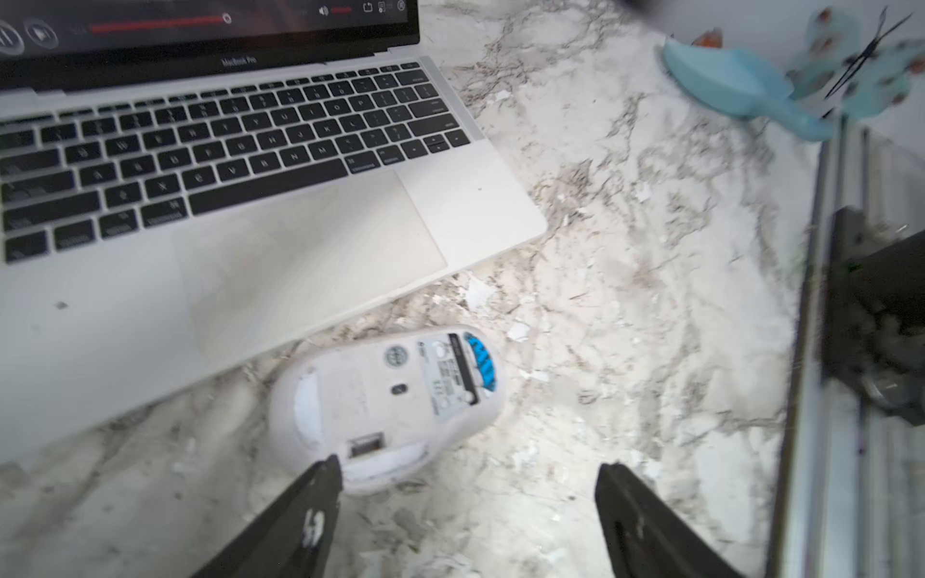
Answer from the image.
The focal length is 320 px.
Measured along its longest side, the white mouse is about 11 centimetres.
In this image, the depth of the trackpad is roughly 19 centimetres.
